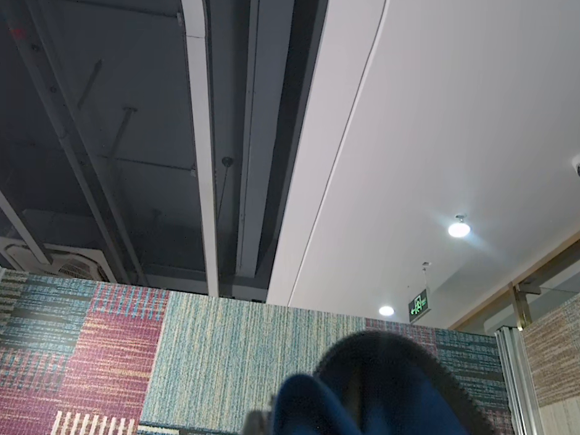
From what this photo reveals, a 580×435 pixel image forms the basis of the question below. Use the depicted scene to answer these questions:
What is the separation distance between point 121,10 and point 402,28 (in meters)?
1.83

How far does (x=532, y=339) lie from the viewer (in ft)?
2.62

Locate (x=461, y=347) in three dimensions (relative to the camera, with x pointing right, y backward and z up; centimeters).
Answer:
(33.8, -84.9, -23.9)

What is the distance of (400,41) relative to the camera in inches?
63.03

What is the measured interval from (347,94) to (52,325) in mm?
1461

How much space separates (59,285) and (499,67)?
168.2 cm

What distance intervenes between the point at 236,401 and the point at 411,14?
136.6 centimetres

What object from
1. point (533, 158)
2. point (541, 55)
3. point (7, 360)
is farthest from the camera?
point (533, 158)

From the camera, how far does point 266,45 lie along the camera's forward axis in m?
2.22

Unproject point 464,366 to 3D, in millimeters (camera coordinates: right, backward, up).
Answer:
(336, -831, -267)

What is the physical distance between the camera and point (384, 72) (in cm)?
172.2

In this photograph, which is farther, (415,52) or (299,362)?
(415,52)

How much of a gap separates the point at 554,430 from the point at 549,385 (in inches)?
2.59

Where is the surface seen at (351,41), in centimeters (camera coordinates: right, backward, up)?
(23.9, -162.2, 65.1)

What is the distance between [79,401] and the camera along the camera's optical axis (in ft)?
2.32

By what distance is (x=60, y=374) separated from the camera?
2.365 feet

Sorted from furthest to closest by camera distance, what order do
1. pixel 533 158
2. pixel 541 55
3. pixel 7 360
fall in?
pixel 533 158, pixel 541 55, pixel 7 360

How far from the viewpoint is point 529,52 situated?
62.79 inches

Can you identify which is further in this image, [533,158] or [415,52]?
[533,158]

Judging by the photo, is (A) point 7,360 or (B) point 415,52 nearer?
(A) point 7,360

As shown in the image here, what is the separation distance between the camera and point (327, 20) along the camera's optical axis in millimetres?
1558

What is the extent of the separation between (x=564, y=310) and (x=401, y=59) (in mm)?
1192

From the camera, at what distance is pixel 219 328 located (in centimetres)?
79.9
